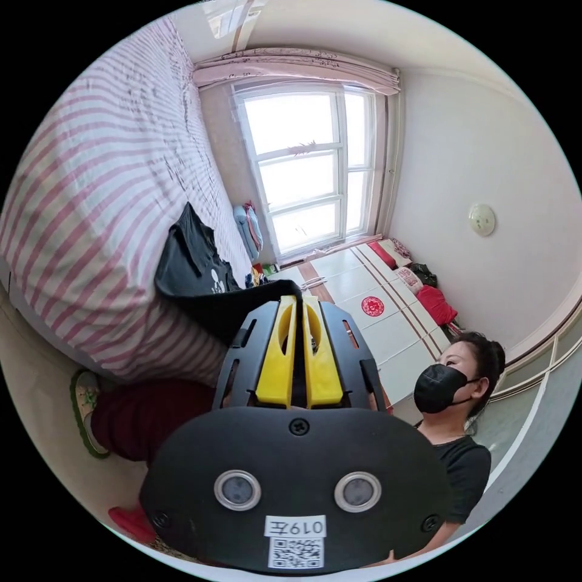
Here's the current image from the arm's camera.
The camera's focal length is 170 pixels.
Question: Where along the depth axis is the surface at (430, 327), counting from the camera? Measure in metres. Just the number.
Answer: 1.829

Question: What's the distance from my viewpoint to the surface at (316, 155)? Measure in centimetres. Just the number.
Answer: 204.8

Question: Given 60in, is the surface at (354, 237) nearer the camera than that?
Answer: No.

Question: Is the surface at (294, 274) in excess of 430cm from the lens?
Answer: No.

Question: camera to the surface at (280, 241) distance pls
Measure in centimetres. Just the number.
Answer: 303.9

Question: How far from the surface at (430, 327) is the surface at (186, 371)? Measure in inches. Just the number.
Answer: 101.9

